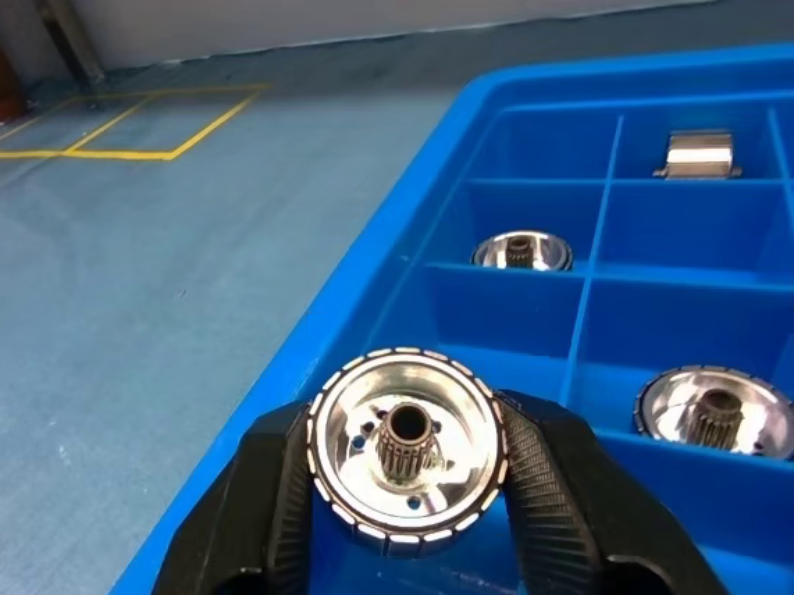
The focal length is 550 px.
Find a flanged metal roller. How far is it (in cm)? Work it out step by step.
Position in the image: (406, 437)
Opposite edges: (334, 374), (477, 518)
Size in the image = sqrt((477 - 334)^2 + (518 - 374)^2) = 203 px
Physical size ≈ 3.5 cm
Distance = focal length * physical size / size in the image = 550 * 3.5 / 203 = 9.5 cm
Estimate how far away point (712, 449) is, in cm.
11.4
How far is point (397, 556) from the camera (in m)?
0.089
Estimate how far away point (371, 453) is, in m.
0.096
